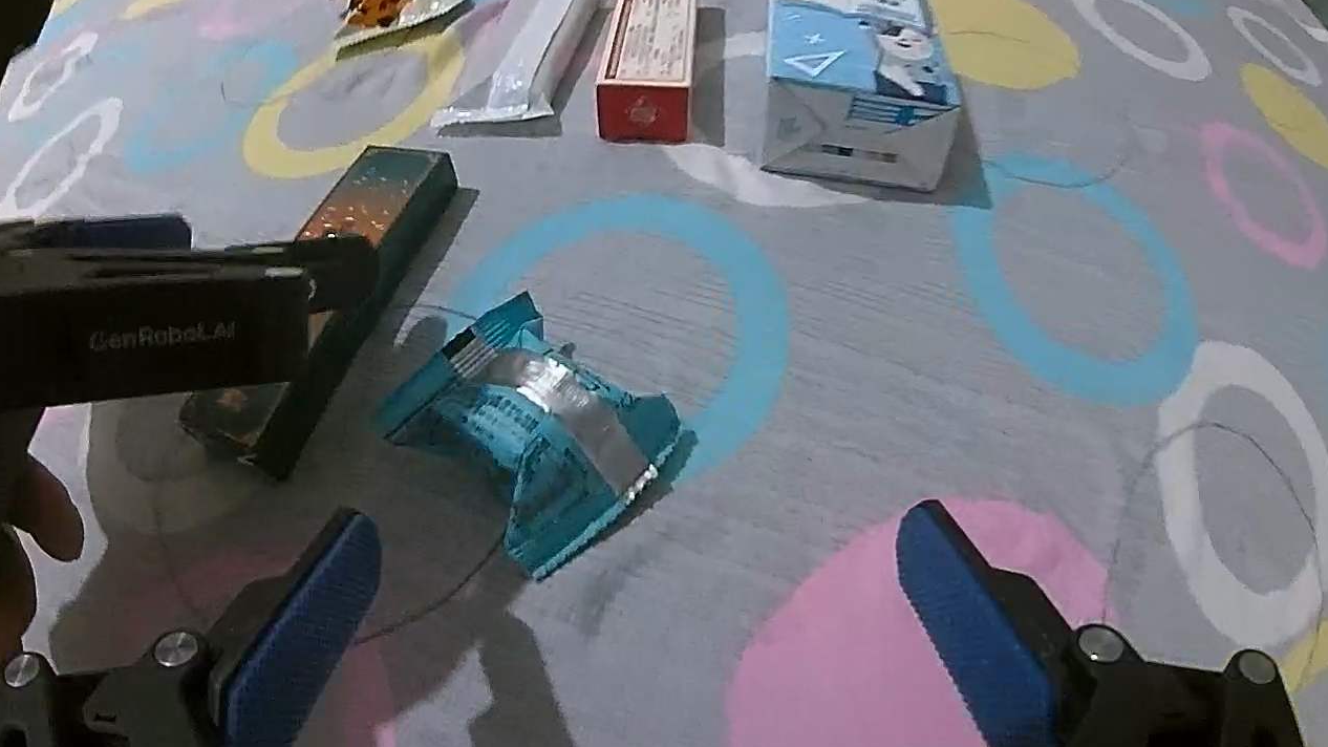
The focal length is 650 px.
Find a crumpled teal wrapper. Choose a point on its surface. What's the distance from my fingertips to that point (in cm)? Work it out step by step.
Where the fingertips would meet: at (649, 512), depth ≈ 12.9 cm
Crumpled teal wrapper: at (538, 425), depth ≈ 13.4 cm
Forward = object depth - fingertip depth = 13.4 - 12.9 = 0.5 cm
Right of the fingertips ≈ -2.3 cm
Down from the fingertips ≈ -1.7 cm
Straight-line distance = sqrt(forward^2 + right^2 + down^2) = sqrt(0.5^2 + (-2.3)^2 + (-1.7)^2) = 2.9 cm
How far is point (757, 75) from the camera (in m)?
0.244
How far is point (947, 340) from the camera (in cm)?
17.3
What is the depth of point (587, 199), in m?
0.209
